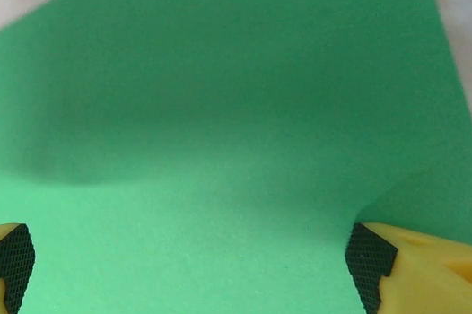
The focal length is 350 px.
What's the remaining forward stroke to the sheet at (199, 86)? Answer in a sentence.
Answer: The approach-axis offset between the TCP and the sheet at (199, 86) is 0.6 in.
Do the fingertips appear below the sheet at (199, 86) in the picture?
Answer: Yes.
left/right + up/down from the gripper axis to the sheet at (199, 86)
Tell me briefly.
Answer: Move 0.1 in right and 1.5 in up.
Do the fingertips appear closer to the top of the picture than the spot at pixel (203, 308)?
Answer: Yes.
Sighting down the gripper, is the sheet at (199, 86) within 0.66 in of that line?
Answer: No.
